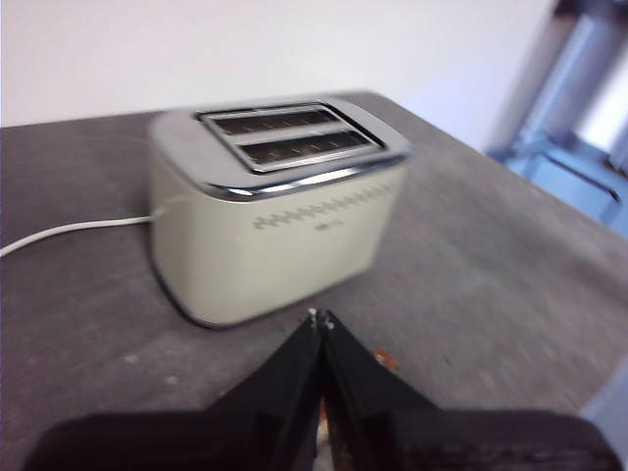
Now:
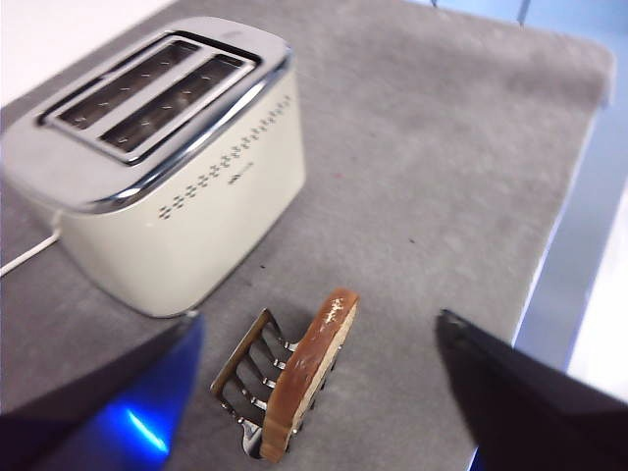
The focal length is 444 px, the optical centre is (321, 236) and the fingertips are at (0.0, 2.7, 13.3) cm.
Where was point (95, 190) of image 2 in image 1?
[218, 178]
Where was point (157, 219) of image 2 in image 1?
[251, 225]
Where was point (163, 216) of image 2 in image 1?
[256, 225]
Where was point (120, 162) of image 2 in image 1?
[246, 168]
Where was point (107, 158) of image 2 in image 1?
[237, 162]
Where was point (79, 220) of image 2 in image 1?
[194, 196]
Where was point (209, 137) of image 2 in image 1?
[323, 182]
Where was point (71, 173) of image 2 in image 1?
[205, 159]
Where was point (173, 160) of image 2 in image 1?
[287, 184]
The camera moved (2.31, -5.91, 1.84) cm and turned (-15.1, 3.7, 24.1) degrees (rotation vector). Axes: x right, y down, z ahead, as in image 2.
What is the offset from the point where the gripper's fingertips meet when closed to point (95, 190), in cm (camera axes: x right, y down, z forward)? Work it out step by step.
Same point in image 1: (218, 178)
Lens distortion: small
Corrected for the turn = (218, 178) rotated by (15.1, -3.7, -24.1) degrees = (139, 112)
Parallax in y = 112 − 190 = -78 px
Pixels from centre = 112 − 236 = -124 px
Depth = (focal length × move down − pixels from centre × move ahead) ÷ parallax = (444 × (-5.91) − (-124) × 1.84) ÷ (-78) = (-2624.04 − (-228.16)) ÷ (-78) = -2395.88 ÷ (-78) = 30.7 cm
Right of the camera ≈ -15.5 cm
Down from the camera ≈ -3.1 cm
From the fingertips = (right, down, depth) − fingertips = (-15.5, -3.1, 30.7) − (0.0, 2.7, 13.3) = (-15.5, -5.8, 17.4) cm
Is that point where the fingertips would close? no
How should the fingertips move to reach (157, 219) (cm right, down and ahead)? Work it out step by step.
Same point in image 1: (251, 225)
Lens distortion: small
Corrected for the turn = (251, 225) rotated by (15.1, -3.7, -24.1) degrees = (196, 145)
Parallax in y = 145 − 219 = -74 px
Pixels from centre = 145 − 236 = -91 px
Depth = (focal length × move down − pixels from centre × move ahead) ÷ parallax = (444 × (-5.91) − (-91) × 1.84) ÷ (-74) = (-2624.04 − (-167.44)) ÷ (-74) = -2456.6 ÷ (-74) = 33.2 cm
Right of the camera = (x − centre x) × depth ÷ focal length = (157 − 321) × 33.2 ÷ 444 = -12.3 cm
Down from the camera = (y − centre y) × depth ÷ focal length = (219 − 236) × 33.2 ÷ 444 = -1.3 cm
From the fingertips = (right, down, depth) − fingertips = (-12.3, -1.3, 33.2) − (0.0, 2.7, 13.3) = (-12.3, -4.0, 19.9) cm
Is that point where the fingertips would close? no
